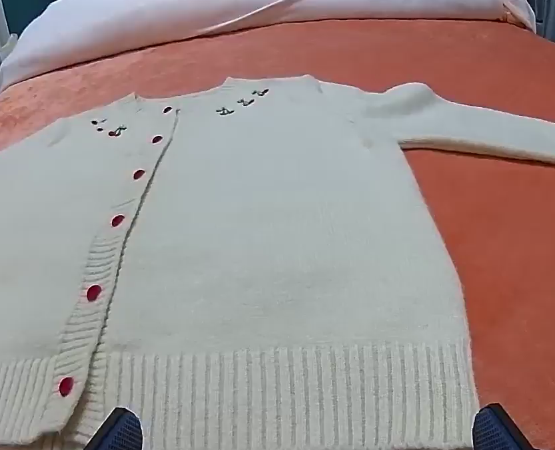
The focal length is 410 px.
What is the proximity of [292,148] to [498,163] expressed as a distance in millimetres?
212

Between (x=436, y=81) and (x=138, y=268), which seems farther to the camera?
(x=436, y=81)

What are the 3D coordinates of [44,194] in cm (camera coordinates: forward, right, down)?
(37.5, -23.7, -4.1)

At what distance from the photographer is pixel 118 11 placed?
0.901 metres

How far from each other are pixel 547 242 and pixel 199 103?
1.394 feet

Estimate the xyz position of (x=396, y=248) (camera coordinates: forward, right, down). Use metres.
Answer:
(0.266, 0.078, 0.014)

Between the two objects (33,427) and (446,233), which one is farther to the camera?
(446,233)

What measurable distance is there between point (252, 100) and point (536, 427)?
458 millimetres

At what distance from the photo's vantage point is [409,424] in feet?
0.550

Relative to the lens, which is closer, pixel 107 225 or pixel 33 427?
pixel 33 427

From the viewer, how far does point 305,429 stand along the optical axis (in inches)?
6.75

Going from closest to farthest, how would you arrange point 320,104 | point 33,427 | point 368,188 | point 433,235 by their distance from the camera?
point 33,427 < point 433,235 < point 368,188 < point 320,104

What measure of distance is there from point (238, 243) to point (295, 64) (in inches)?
19.26

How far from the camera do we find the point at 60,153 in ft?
1.472

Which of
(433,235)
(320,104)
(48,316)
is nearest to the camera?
(48,316)

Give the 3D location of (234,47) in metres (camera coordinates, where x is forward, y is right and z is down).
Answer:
(0.816, -0.094, -0.378)

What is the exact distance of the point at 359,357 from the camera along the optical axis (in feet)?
0.654

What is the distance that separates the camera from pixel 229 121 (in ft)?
1.504

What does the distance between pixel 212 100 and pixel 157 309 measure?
35.4 cm

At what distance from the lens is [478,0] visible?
110.9cm

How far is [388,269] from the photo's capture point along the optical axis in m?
0.251

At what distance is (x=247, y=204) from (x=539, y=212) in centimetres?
25.5

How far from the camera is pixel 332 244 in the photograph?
274mm
